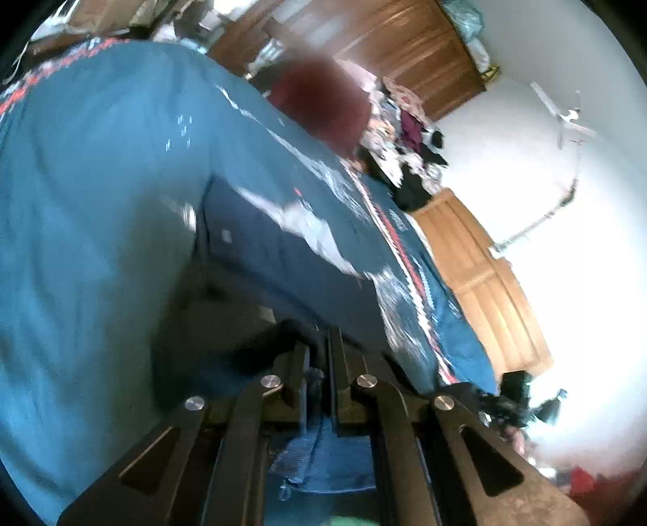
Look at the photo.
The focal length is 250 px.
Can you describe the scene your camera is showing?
A dark gripper points at a bed with a teal cover, where dark navy clothing is lying. Beyond it are a rounded dark red object, a pile of mixed cloth, brown wooden furniture and a pale wall. The view is tilted, and a white fixture with a cable is on the wall.

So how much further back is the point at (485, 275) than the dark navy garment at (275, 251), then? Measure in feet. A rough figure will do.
That's about 3 ft.

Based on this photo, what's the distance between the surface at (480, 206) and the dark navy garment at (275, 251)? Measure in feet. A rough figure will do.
It's about 6 ft.

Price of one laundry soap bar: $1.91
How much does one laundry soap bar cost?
One laundry soap bar costs $1.91.

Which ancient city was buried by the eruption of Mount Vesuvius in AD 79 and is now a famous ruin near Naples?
Pompeii

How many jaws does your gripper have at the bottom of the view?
Two

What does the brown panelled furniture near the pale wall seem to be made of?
It seems to be made of wood.

